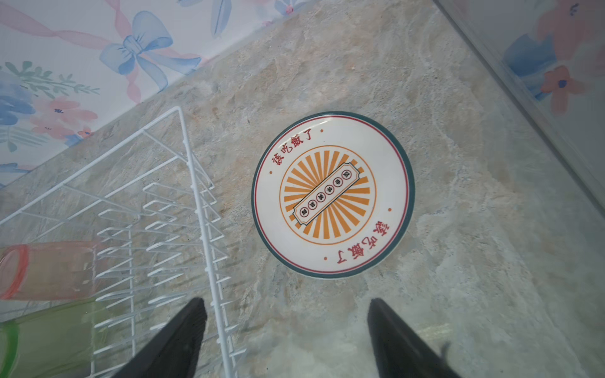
<question>Does the pink tumbler lie closer than 65 cm to the tips of the claw?</question>
<answer>Yes</answer>
